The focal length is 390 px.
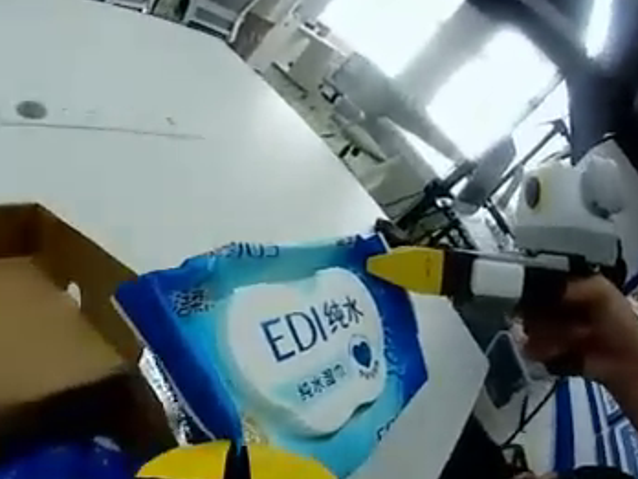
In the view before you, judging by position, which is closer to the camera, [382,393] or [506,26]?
[382,393]

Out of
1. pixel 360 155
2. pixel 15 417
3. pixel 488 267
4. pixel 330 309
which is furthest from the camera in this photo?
pixel 360 155

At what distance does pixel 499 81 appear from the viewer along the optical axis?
383.0 centimetres

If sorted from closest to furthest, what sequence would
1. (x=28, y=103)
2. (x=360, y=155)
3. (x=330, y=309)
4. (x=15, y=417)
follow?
1. (x=15, y=417)
2. (x=330, y=309)
3. (x=28, y=103)
4. (x=360, y=155)

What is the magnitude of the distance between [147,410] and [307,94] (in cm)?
464.7

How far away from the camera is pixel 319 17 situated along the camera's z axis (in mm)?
4531

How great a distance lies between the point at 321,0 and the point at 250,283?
535.9 centimetres

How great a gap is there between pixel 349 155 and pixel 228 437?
3.054m

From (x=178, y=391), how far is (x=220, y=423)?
0.017 metres

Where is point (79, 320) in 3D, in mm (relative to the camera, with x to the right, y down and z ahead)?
(-129, 44, 177)

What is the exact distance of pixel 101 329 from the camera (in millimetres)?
176

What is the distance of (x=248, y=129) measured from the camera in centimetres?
68.3

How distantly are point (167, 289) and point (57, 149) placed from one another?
12.70 inches

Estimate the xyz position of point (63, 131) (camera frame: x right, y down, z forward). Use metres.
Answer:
(-0.281, -0.130, 0.354)

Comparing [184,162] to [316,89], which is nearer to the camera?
[184,162]

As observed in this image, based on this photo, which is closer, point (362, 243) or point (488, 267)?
point (488, 267)

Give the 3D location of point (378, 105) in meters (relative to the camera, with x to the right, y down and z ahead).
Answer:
(0.710, -1.487, 4.134)

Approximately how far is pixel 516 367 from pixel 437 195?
1.025 metres

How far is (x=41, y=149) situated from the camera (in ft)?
1.028

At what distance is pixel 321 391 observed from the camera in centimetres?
15.2

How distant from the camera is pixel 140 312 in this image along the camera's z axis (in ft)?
0.380

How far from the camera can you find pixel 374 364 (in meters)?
0.190

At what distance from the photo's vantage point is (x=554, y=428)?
7.017 ft
